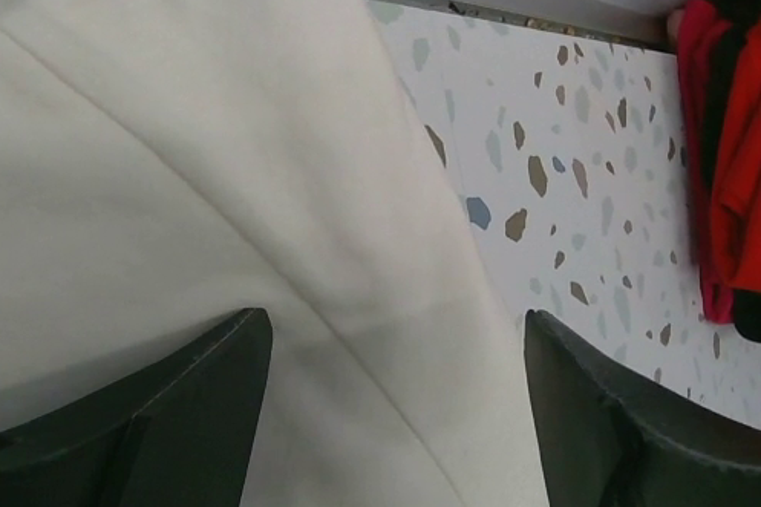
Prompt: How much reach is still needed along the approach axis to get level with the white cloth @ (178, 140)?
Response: 2.2 centimetres

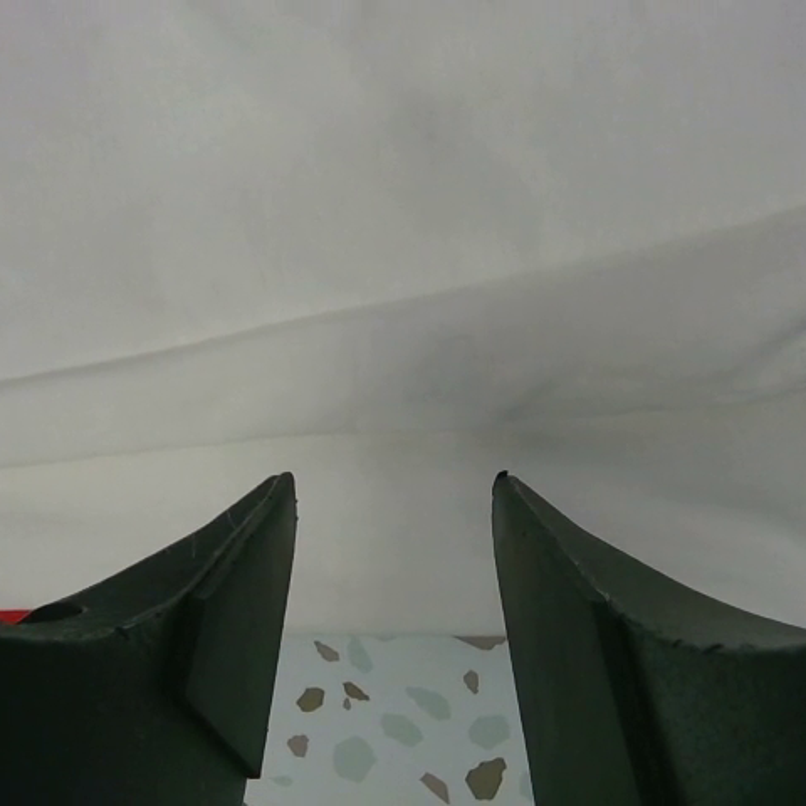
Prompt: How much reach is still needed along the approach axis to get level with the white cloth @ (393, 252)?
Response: 7.7 centimetres

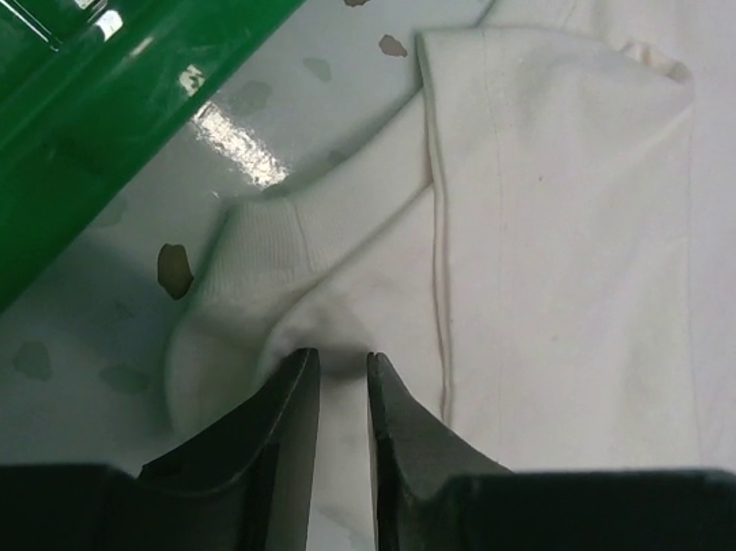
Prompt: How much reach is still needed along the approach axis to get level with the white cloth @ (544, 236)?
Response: 4.9 centimetres

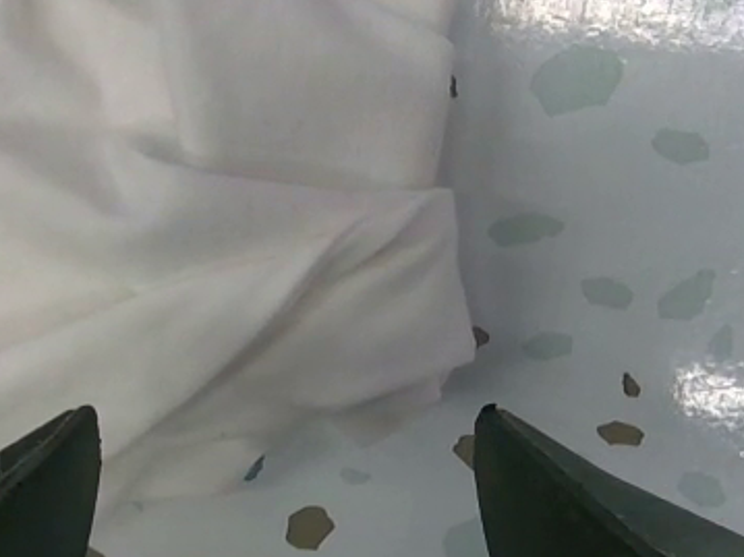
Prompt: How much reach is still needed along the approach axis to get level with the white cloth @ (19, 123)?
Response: 7.2 centimetres

